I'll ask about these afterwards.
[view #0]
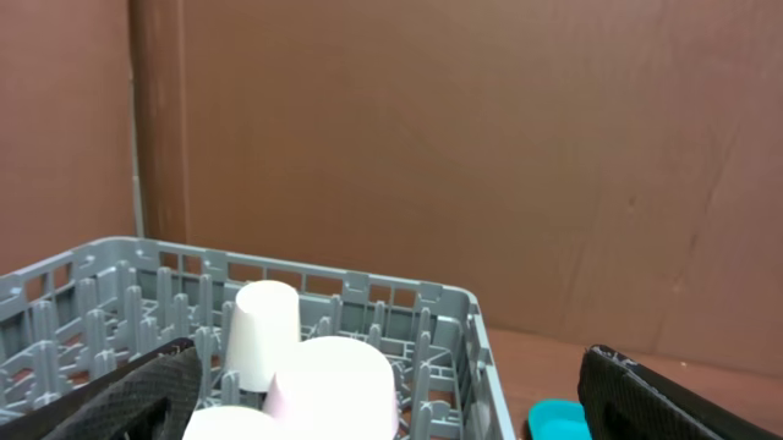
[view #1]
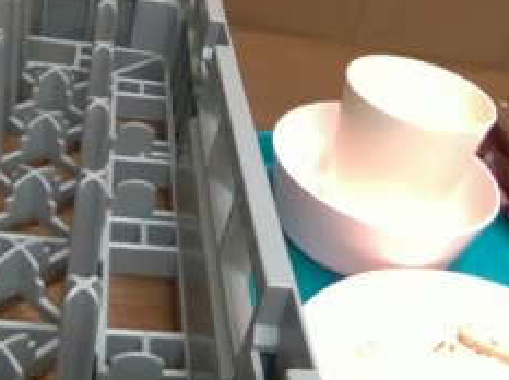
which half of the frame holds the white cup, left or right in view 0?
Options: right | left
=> left
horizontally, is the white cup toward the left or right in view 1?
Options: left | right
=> right
